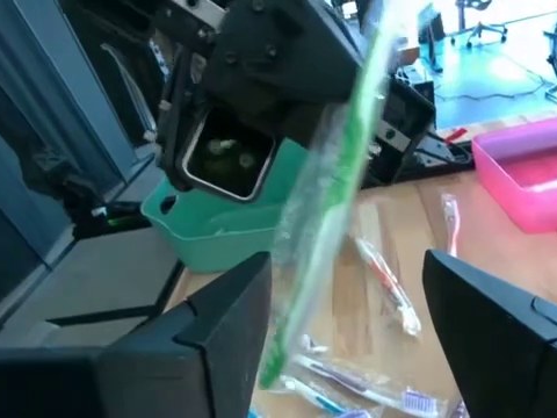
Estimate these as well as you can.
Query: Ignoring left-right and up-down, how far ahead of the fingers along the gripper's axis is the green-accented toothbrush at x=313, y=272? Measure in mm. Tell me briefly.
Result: 18 mm or so.
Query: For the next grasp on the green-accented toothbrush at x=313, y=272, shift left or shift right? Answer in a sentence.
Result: For the green-accented toothbrush at x=313, y=272, it's left.
